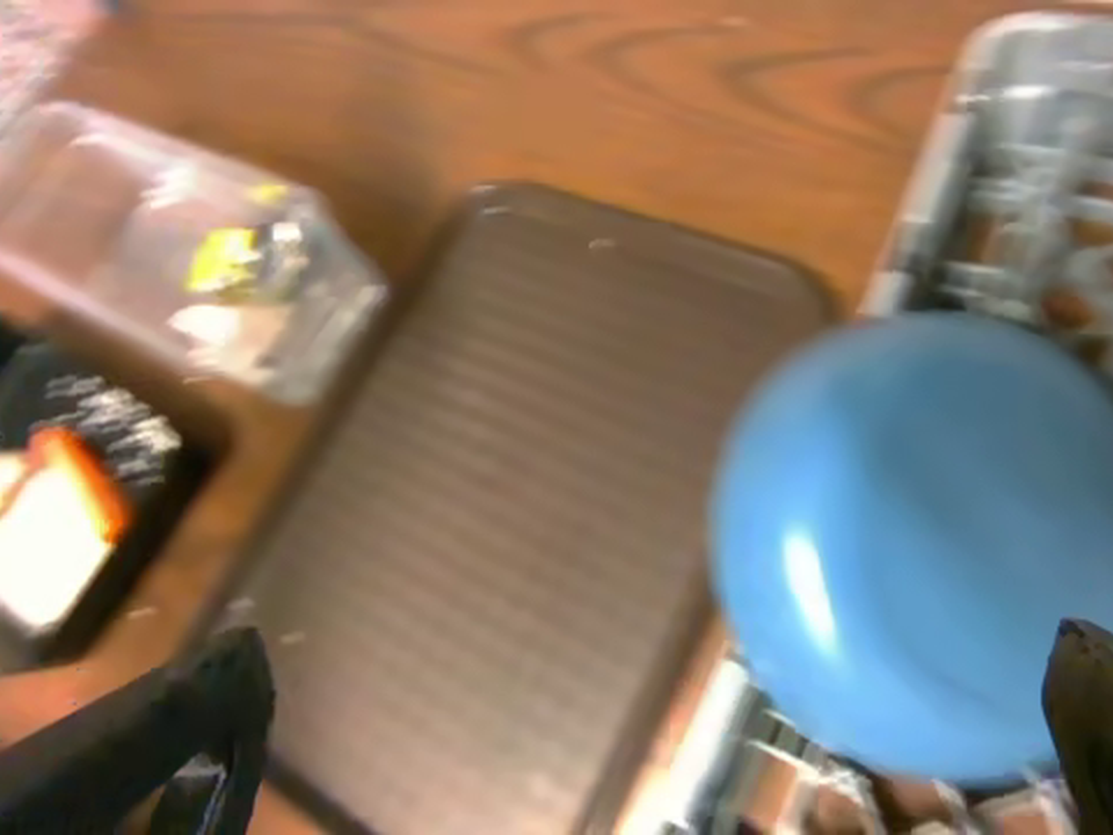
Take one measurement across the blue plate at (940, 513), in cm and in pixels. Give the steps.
Physical size ≈ 18.0 cm
Edges: (790, 718), (1074, 360)
Size in pixels = √((1074 − 790)² + (718 − 360)²) = 457 px
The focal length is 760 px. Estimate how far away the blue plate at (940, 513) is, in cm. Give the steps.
Distance = focal length × physical size ÷ size in pixels = 760 × 18.0 ÷ 457 = 29.9 cm
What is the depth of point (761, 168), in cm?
50.7
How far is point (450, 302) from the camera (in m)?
0.528
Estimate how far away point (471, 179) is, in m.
0.567
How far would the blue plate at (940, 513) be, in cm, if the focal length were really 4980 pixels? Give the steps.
Distance = focal length × physical size ÷ size in pixels = 4980 × 18.0 ÷ 457 = 196.1 cm
